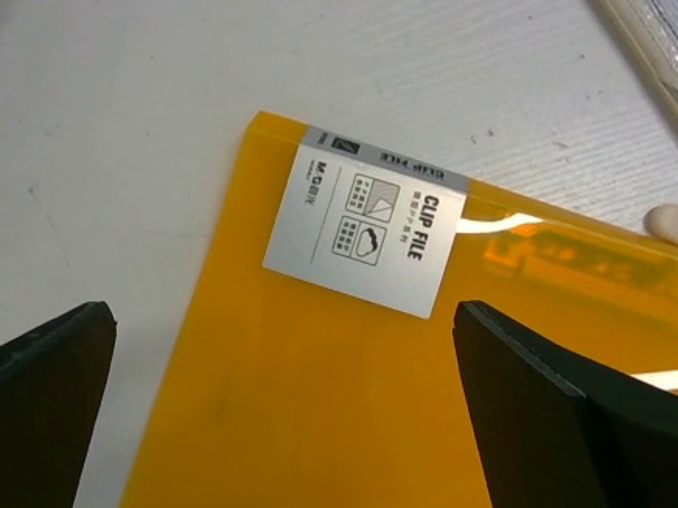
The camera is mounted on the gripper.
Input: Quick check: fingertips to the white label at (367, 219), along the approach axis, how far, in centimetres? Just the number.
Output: 7.9
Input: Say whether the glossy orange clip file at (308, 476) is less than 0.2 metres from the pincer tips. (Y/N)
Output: Y
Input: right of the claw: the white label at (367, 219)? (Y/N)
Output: Y
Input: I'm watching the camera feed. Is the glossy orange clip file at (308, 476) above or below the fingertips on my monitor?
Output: below
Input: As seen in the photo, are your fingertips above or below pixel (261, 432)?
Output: above
